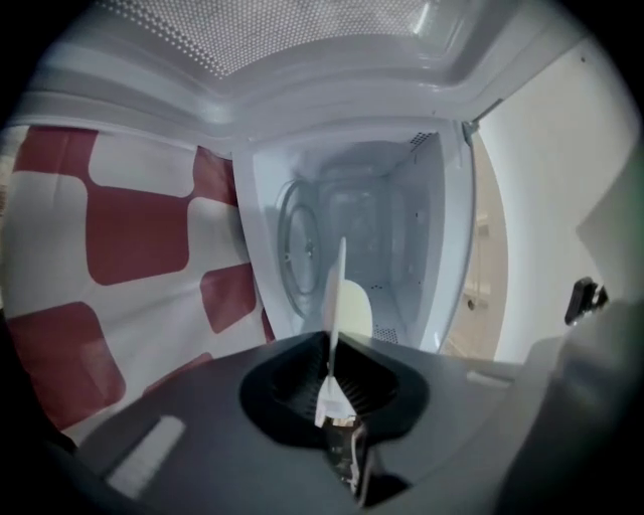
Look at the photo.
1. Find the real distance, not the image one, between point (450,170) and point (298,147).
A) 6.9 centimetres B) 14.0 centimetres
B)
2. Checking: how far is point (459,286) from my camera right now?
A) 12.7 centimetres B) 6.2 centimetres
A)
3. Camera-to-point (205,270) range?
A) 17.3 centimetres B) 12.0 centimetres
B)
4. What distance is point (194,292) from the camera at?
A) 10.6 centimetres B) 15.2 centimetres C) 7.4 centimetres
A)
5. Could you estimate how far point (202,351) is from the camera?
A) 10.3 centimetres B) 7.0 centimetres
A)
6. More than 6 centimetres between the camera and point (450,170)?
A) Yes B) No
A)
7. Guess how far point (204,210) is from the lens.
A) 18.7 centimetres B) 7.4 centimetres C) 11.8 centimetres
C)
